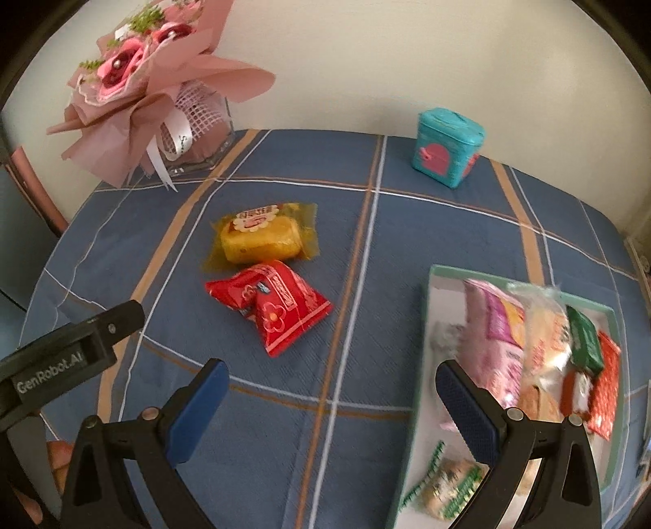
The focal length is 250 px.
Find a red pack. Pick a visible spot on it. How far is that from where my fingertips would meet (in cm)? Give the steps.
Where the fingertips would meet: pixel (331, 354), depth ≈ 12.9 cm
Red pack: pixel (267, 292), depth ≈ 17.0 cm
Forward = object depth − fingertip depth = 17.0 − 12.9 = 4.1 cm
Right of the fingertips ≈ -4.4 cm
Down from the fingertips ≈ -3.1 cm
Total distance = √(forward² + right² + down²) = √(4.1² + (-4.4)² + (-3.1)²) = 6.8 cm
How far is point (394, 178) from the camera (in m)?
0.291
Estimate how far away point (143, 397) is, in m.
0.168
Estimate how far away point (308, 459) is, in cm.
15.2
